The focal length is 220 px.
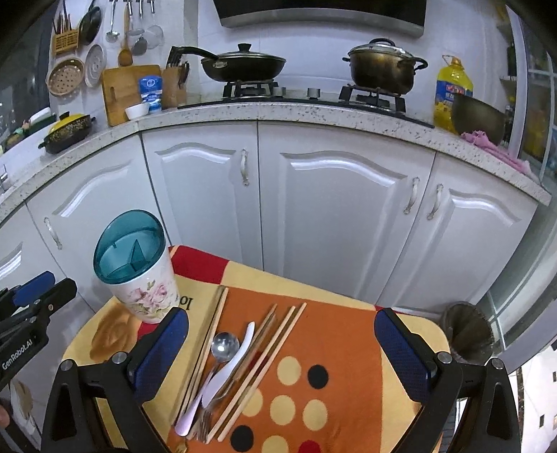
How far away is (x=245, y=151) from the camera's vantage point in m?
0.566

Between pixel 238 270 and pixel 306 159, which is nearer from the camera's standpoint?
pixel 238 270

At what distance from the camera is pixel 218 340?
25.7cm

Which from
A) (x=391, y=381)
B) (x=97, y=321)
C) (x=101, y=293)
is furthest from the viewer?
(x=101, y=293)

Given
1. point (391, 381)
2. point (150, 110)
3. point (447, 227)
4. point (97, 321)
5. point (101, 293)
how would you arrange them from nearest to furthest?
point (391, 381) < point (97, 321) < point (447, 227) < point (101, 293) < point (150, 110)

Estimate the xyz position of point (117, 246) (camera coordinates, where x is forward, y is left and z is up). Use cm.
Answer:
(28.4, 25.6, -2.5)

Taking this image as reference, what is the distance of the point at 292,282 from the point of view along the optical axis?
1.204 ft

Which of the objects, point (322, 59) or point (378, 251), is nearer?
point (378, 251)

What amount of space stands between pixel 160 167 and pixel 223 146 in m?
0.288

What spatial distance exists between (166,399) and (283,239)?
56.8 centimetres

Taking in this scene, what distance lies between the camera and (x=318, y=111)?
0.435 m

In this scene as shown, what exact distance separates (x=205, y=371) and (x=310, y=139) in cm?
50.9

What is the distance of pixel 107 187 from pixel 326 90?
3.173 feet

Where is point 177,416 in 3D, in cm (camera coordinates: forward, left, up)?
(17.4, 12.6, -22.9)

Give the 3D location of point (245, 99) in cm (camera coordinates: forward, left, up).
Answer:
(56.5, 9.4, 37.1)

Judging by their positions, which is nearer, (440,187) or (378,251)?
(440,187)

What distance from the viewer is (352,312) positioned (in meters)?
0.313

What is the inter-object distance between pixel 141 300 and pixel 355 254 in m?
0.585

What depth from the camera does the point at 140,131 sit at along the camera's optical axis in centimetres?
61.8

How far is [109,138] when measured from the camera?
1.591 feet

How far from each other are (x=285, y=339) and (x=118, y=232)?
303mm

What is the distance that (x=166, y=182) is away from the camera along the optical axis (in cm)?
72.4

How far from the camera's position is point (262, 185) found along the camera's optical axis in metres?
0.617
